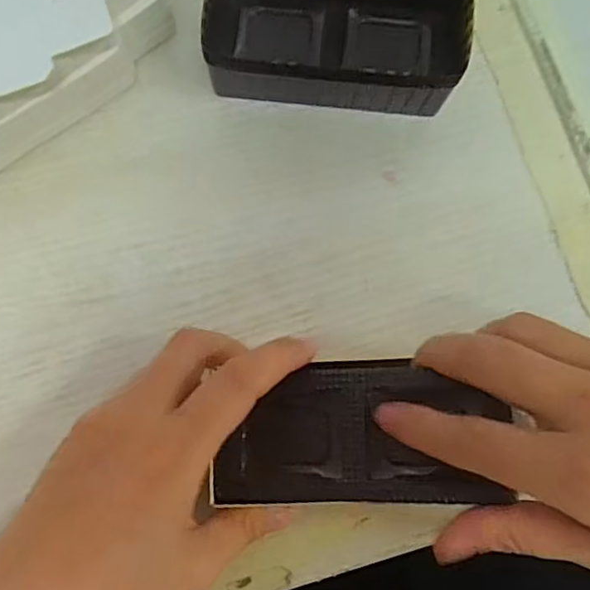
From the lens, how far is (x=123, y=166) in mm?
290

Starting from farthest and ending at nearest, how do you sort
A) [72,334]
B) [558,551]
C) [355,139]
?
[355,139]
[72,334]
[558,551]

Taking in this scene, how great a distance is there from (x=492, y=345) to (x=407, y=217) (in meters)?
0.104

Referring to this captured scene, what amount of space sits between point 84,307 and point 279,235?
0.096 m

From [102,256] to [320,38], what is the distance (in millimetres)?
143

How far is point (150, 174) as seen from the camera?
0.952 feet

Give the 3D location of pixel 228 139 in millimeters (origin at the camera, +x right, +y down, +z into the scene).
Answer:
(-33, -74, 298)

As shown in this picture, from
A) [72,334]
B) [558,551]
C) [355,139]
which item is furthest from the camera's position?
[355,139]

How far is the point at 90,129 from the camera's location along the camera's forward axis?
0.292 metres

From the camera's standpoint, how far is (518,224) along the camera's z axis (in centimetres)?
29.1

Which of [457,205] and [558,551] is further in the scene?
[457,205]

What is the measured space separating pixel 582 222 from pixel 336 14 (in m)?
0.149

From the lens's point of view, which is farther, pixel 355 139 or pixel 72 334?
pixel 355 139

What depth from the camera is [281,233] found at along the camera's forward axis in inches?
11.25

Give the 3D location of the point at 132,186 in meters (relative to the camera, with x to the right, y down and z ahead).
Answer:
(-0.077, -0.051, 0.288)

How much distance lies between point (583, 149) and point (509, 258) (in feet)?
0.215

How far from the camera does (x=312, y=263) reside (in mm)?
283

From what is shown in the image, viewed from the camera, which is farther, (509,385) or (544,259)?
(544,259)

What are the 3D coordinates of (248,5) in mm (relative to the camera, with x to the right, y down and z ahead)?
(-22, -132, 290)

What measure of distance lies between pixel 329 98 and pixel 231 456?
0.173 m

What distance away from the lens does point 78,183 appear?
0.287 metres

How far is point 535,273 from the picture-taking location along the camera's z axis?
286 mm

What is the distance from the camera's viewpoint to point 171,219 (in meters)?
0.286
